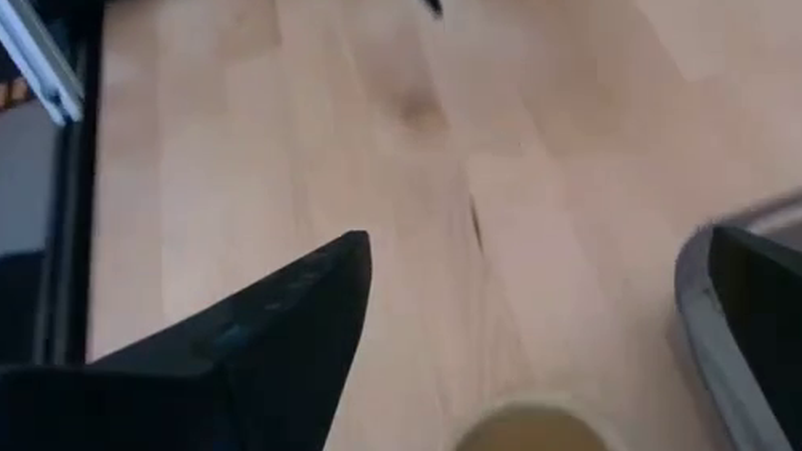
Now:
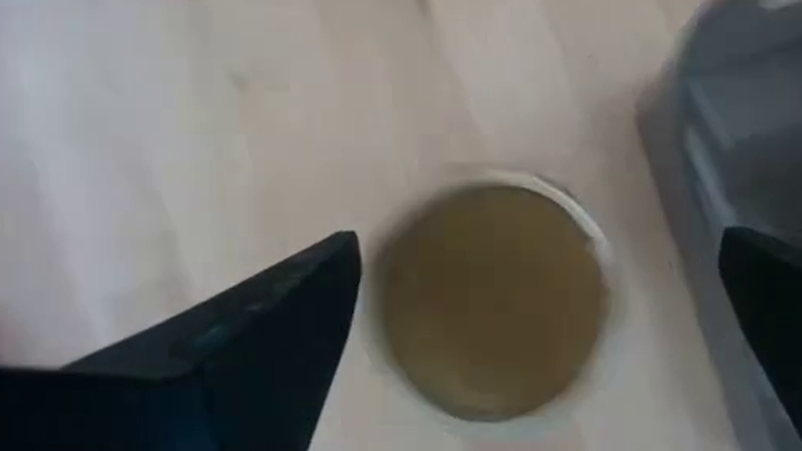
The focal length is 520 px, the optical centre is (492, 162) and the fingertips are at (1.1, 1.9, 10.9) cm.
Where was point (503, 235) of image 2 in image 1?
out of view
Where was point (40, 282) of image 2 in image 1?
out of view
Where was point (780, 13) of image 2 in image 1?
[775, 237]
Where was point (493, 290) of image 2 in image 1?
out of view
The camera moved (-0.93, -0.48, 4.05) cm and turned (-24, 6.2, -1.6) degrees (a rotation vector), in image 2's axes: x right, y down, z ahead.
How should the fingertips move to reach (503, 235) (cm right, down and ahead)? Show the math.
Match in image 1: out of view, so can't triangulate
Depth ≈ 22.2 cm
Right of the camera = (x - centre x) * depth / focal length = (503 - 492) * 22.2 / 520 = 0.5 cm
Down from the camera = (y - centre y) * depth / focal length = (235 - 162) * 22.2 / 520 = 3.1 cm
From the fingertips = (right, down, depth) - fingertips = (0.5, 3.1, 22.2) - (1.1, 1.9, 10.9) = (-0.6, 1.2, 11.3) cm
Would the fingertips close on that exact spot? no
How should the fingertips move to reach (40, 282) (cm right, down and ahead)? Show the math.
Match in image 1: out of view, so can't triangulate
Depth ≈ 22.9 cm
Right of the camera ≈ -20.2 cm
Down from the camera ≈ 5.4 cm
From the fingertips = (right, down, depth) - fingertips = (-20.2, 5.4, 22.9) - (1.1, 1.9, 10.9) = (-21.3, 3.5, 12.0) cm
Would the fingertips close on that exact spot? no
